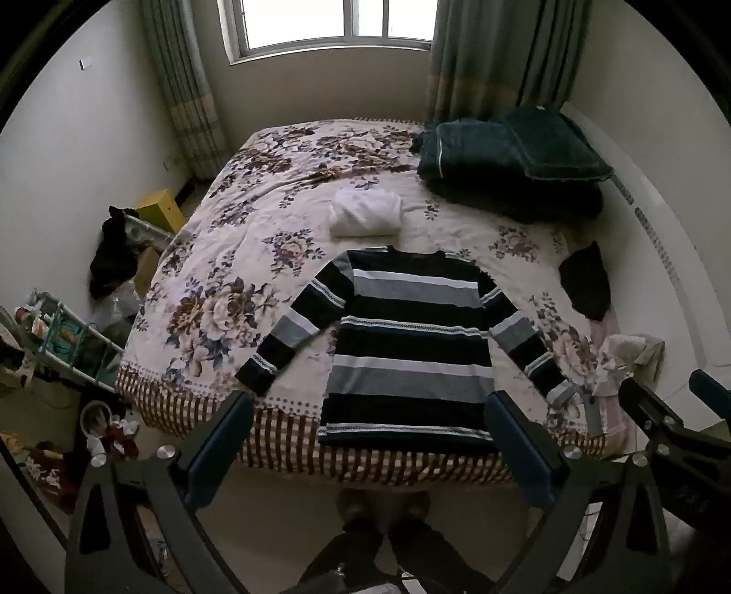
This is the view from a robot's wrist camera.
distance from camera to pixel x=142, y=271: 122 cm
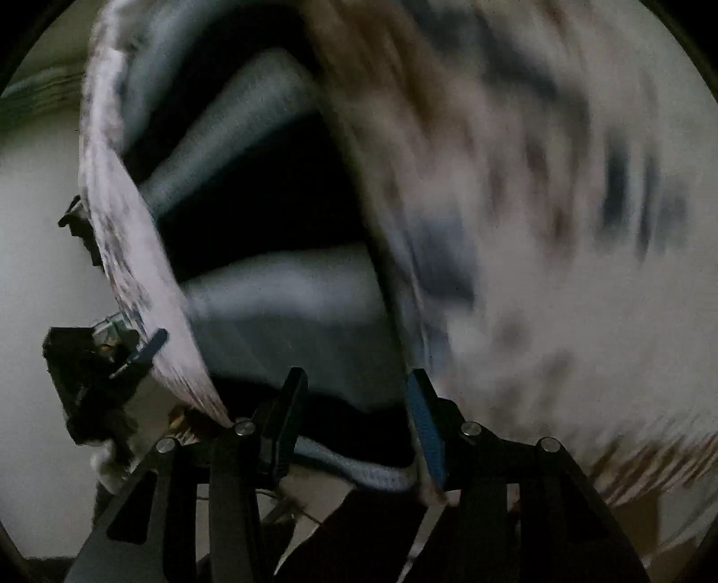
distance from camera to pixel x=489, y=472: 6 cm
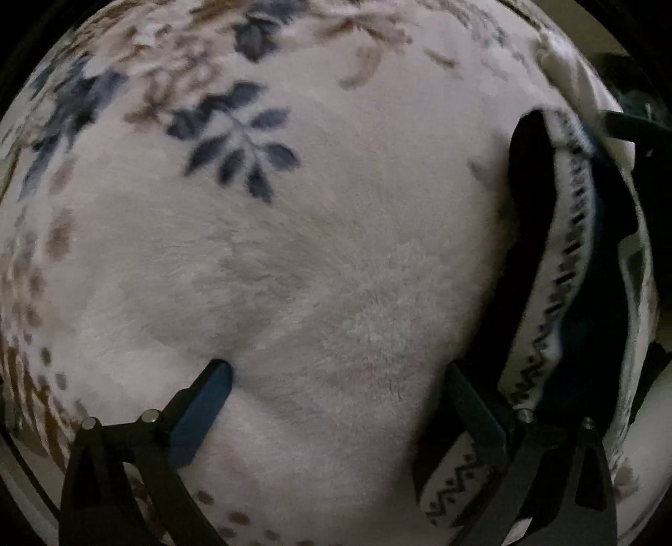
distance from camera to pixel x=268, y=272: 10 cm
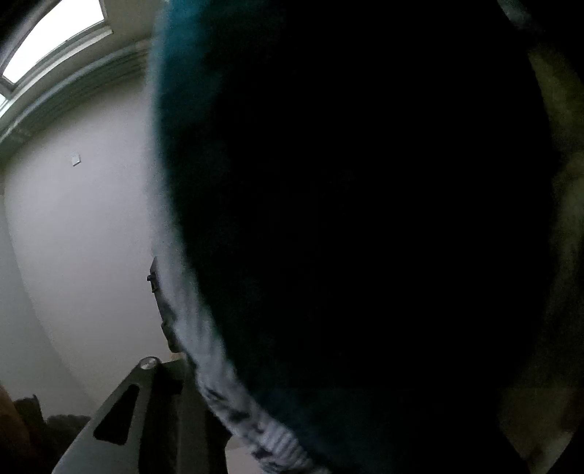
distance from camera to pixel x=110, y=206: 131 cm
